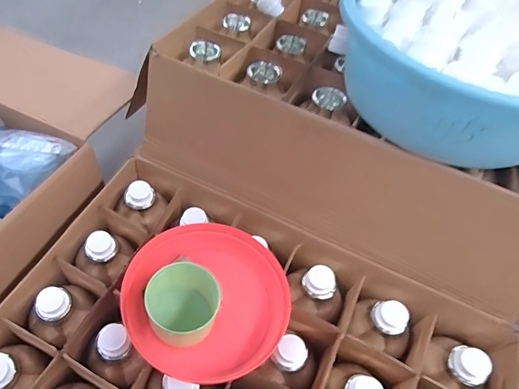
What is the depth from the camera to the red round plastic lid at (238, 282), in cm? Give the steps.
Opposite edges: (119, 303), (292, 303)
Real size parallel to the image plane: about 24.7 cm
Size in pixels = 292 - 119 = 173 px
Focal length: about 400 px
Distance = focal length * real size / size in pixels = 400 * 24.7 / 173 = 57.1 cm
